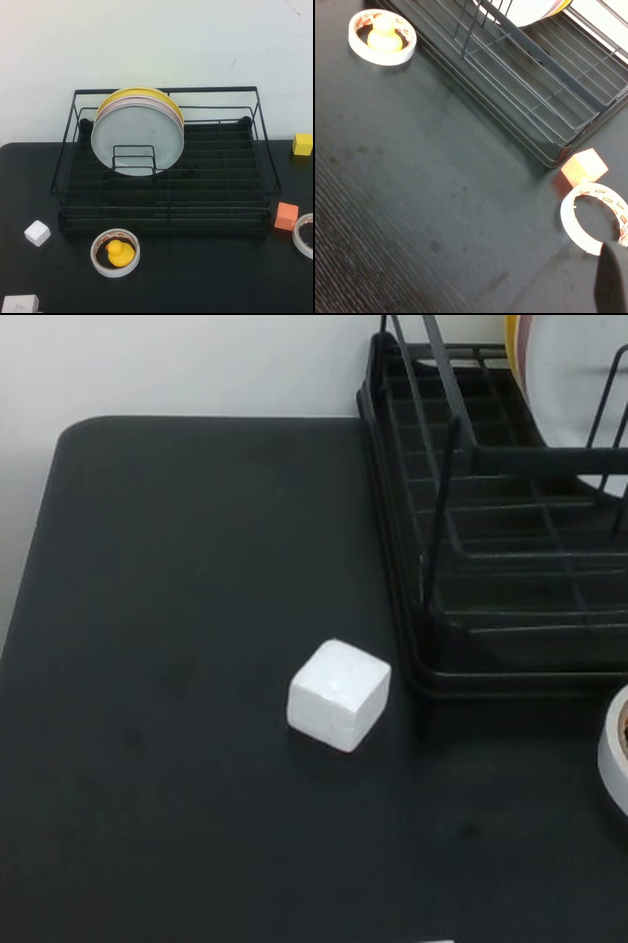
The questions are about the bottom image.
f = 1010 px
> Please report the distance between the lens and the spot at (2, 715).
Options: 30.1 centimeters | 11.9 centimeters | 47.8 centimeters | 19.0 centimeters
47.8 centimeters
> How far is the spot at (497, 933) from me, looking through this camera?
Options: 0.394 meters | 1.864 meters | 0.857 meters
0.394 meters
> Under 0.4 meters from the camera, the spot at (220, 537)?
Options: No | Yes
No
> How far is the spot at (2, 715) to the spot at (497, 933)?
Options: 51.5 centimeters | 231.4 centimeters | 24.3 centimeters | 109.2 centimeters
24.3 centimeters
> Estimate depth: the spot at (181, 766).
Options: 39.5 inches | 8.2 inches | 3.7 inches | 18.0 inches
18.0 inches
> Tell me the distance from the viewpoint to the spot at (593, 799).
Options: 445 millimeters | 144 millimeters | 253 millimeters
445 millimeters
